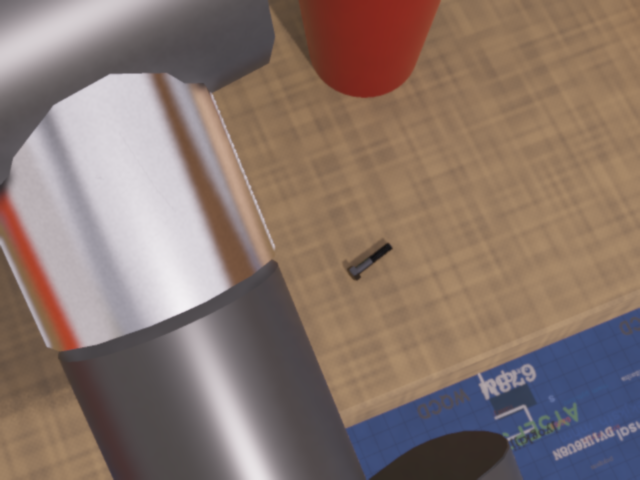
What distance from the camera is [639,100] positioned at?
0.532 m

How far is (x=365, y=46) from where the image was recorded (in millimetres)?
478

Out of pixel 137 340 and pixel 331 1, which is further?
pixel 331 1

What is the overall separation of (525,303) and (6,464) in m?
0.230

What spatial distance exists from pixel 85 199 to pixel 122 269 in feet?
0.051

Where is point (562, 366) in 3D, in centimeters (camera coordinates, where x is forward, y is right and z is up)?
(126.3, 27.1, -14.1)

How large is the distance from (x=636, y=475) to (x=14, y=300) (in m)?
0.897

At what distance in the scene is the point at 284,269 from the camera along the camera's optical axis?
498mm

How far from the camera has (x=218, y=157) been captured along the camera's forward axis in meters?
0.234

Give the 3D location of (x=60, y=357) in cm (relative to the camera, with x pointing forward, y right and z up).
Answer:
(24.2, -5.6, -2.5)

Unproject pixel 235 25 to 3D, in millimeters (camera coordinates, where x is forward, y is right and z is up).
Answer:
(226, -17, 43)

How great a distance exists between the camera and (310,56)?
0.529m

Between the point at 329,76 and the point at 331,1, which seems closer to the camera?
the point at 331,1

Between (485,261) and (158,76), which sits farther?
(485,261)

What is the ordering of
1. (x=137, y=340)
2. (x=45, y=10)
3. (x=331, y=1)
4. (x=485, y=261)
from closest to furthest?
(x=45, y=10), (x=137, y=340), (x=331, y=1), (x=485, y=261)

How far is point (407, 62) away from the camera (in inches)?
20.02

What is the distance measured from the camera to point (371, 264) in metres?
0.495

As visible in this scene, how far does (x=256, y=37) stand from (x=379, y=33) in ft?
0.794

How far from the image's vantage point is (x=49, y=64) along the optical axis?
0.210 meters

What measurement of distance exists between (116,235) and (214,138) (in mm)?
30

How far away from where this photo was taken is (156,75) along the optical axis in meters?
0.224

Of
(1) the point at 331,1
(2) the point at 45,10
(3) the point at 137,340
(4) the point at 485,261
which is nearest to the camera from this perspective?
(2) the point at 45,10

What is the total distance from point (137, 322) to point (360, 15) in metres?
0.257
